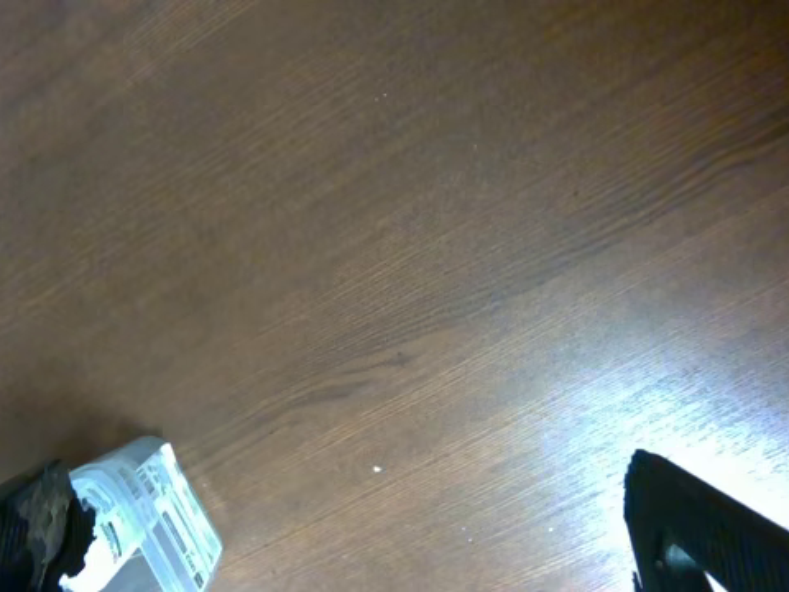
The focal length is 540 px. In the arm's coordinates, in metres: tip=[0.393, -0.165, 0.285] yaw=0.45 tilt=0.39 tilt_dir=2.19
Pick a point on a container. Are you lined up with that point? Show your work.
Container: at (156, 548)
Where the gripper would land: (358, 323)
Gap right in the image ≈ -0.118 m
Gap up in the image ≈ -0.129 m
Image right, in the arm's axes = (cos(yaw), sin(yaw)) = (cos(0.45), sin(0.45)) = (0.900, 0.435)
Image up, in the arm's axes = (-sin(yaw), cos(yaw)) = (-0.435, 0.900)
Move = gap right · image right + gap up · image up = -0.118 · (0.900, 0.435) + (-0.129) · (-0.435, 0.900) = (-0.050, -0.167) m
Goal = tip + move = (0.393, -0.165) + (-0.050, -0.167) = (0.343, -0.332) m
Distance to move = √((-0.050)² + (-0.167)²) = 0.174 m
Lined up (within 0.02 m)? 0.174 ≥ 0.02, so no
